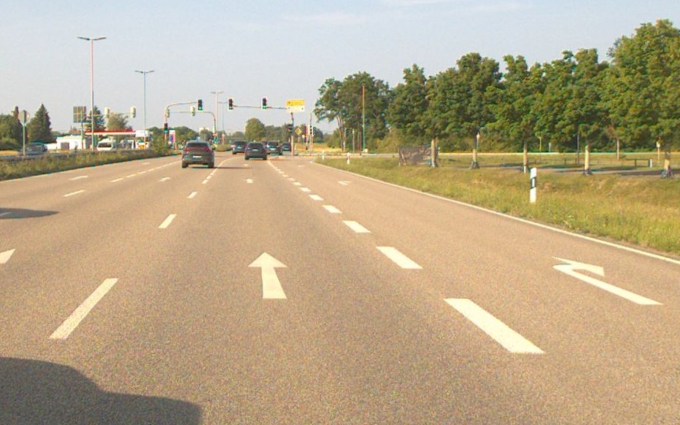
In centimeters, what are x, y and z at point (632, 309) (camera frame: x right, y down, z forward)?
(274, 86, 1131)

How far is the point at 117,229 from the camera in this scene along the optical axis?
20081mm

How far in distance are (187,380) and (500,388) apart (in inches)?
78.8

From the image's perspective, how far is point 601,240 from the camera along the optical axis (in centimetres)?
1958

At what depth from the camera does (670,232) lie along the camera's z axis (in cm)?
1899

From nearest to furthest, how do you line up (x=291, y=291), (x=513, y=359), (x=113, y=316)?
(x=513, y=359) < (x=113, y=316) < (x=291, y=291)

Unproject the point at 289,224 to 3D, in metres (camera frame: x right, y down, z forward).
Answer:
(-0.94, 0.22, 21.84)

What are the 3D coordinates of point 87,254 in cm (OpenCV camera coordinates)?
(-337, 54, 1563)

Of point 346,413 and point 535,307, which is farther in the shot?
point 535,307

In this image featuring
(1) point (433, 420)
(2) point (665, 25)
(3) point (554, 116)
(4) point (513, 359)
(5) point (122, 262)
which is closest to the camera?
(1) point (433, 420)

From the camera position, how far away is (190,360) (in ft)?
27.2

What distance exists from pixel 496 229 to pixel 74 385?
14748 mm

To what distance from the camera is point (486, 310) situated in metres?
10.9

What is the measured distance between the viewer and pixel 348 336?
9.26 meters

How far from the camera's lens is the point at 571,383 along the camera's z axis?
778cm

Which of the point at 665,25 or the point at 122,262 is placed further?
the point at 665,25

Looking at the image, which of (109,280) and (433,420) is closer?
(433,420)

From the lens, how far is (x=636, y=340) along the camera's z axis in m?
9.56

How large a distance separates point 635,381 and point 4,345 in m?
4.46

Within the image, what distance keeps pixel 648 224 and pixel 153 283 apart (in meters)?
10.6

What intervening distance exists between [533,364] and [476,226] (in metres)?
14.0

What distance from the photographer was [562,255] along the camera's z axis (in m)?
16.7

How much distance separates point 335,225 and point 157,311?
38.1 ft
